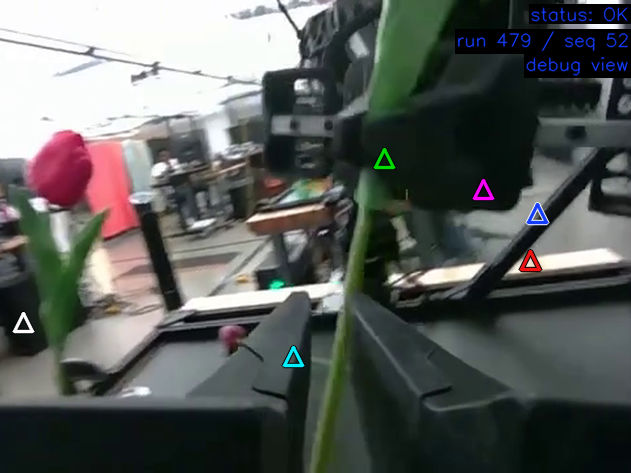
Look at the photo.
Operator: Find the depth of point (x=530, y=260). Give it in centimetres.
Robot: ~67.5 centimetres
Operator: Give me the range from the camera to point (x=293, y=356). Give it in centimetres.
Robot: ~7.0 centimetres
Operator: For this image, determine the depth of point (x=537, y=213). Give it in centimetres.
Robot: ~56.5 centimetres
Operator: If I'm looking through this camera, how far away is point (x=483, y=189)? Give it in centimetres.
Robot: ~14.9 centimetres
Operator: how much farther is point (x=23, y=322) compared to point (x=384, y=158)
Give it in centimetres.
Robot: ~289.1 centimetres
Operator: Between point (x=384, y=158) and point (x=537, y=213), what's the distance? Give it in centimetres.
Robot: ~51.1 centimetres
